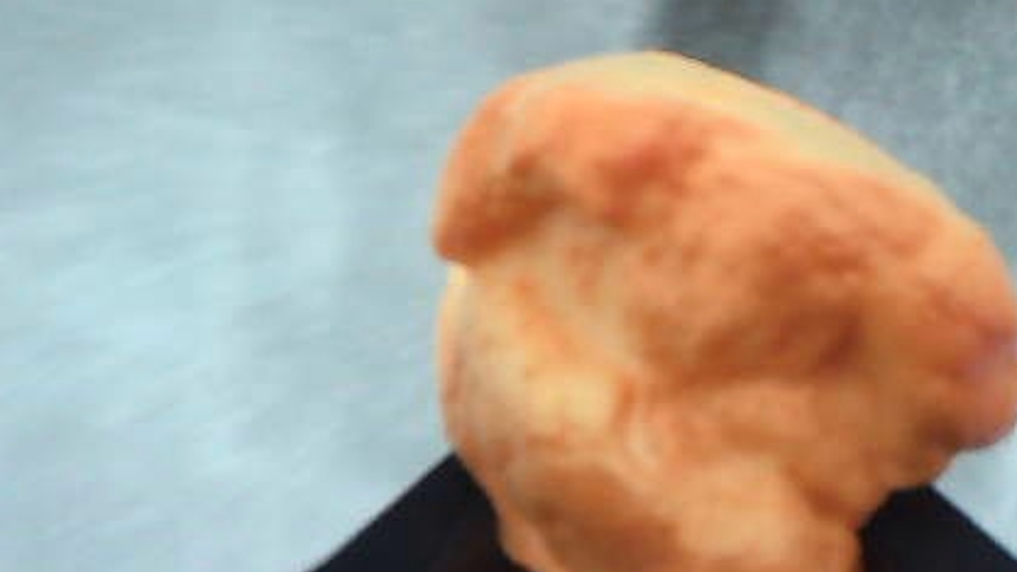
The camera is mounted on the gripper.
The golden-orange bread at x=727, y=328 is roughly four centimetres across.
